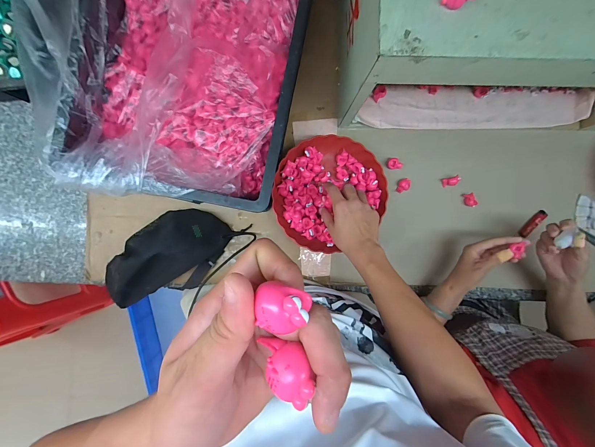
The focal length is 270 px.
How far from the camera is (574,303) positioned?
0.581 m

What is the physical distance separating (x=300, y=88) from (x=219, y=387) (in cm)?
62.7

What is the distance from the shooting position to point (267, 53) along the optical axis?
1.624ft

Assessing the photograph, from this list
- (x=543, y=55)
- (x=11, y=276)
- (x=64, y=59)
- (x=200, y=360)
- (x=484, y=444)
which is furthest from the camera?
(x=11, y=276)

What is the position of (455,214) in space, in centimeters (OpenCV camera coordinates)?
(35.5, -2.0, 61.9)

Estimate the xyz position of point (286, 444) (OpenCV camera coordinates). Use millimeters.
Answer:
(-8, 163, 204)

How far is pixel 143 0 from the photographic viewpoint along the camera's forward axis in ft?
1.641

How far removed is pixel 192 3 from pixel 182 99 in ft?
0.574

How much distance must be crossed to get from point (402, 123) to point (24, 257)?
89.2 cm

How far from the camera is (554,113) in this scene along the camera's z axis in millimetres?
618

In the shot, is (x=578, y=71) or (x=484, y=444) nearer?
(x=484, y=444)

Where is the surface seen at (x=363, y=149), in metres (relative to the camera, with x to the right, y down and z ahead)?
(0.142, -0.158, 0.590)

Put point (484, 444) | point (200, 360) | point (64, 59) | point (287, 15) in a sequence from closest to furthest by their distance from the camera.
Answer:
1. point (200, 360)
2. point (484, 444)
3. point (64, 59)
4. point (287, 15)

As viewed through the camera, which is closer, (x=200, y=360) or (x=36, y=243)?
(x=200, y=360)

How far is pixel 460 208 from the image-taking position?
62.0 centimetres

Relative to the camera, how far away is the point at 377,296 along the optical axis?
40.5 centimetres

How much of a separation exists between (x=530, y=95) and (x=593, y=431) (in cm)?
62.9

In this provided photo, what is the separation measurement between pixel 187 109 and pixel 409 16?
385 mm

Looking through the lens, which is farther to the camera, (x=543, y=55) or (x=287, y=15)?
(x=287, y=15)

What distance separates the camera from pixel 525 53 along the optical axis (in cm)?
35.7

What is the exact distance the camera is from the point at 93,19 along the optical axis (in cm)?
45.1

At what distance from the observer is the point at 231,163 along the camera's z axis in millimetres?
523

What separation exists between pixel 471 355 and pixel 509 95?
1.874 ft
